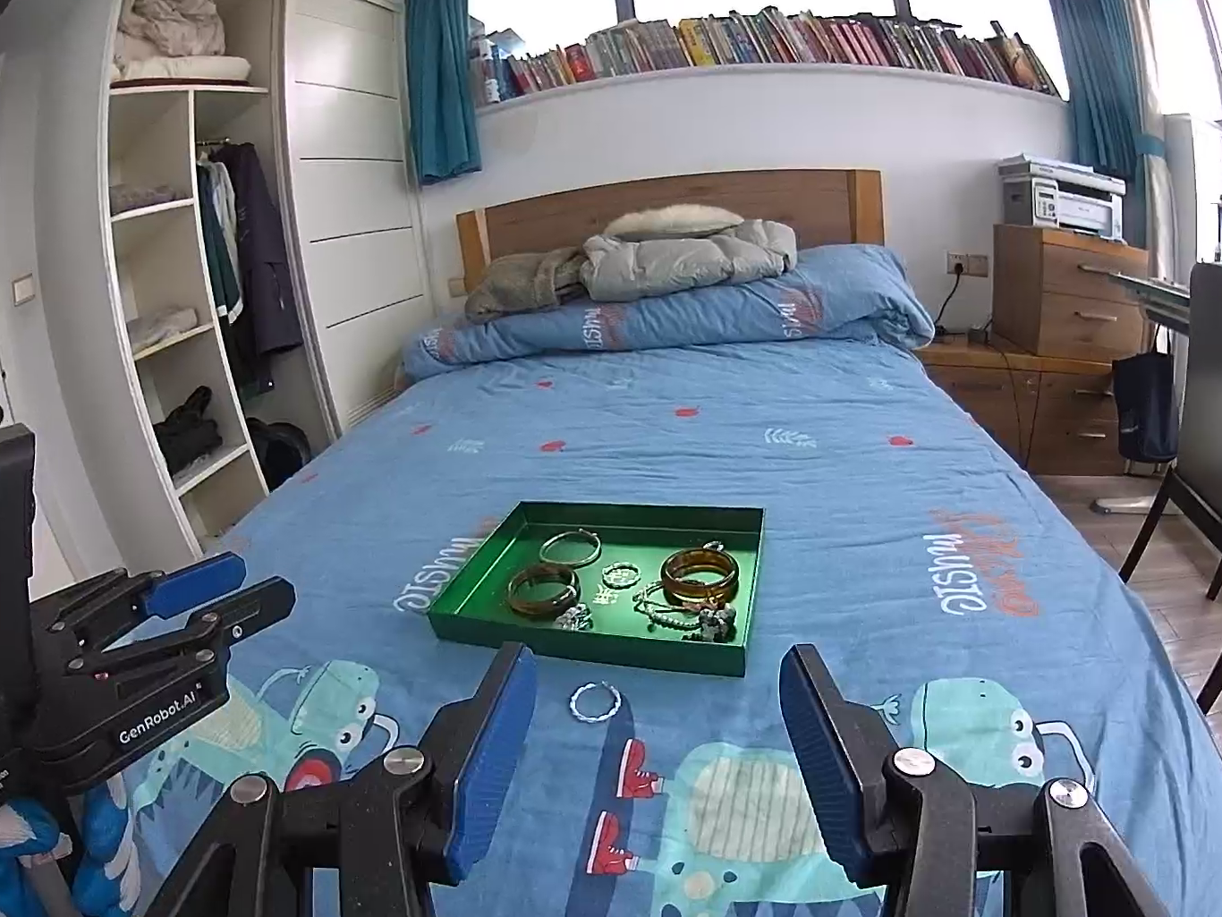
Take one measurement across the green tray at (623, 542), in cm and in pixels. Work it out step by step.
Physical size ≈ 30.7 cm
Opposite edges: (462, 566), (754, 593)
Size in pixels = √((754 - 462)² + (593 - 566)²) = 293 px
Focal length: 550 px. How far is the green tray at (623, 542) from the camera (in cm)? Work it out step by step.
Distance from the camera = focal length · physical size / size in pixels = 550 · 30.7 / 293 = 57.6 cm
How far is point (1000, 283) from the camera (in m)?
1.627
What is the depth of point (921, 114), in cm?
143.9
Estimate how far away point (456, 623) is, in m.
0.487
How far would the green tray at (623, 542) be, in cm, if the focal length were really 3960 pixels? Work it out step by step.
Distance from the camera = focal length · physical size / size in pixels = 3960 · 30.7 / 293 = 414.9 cm
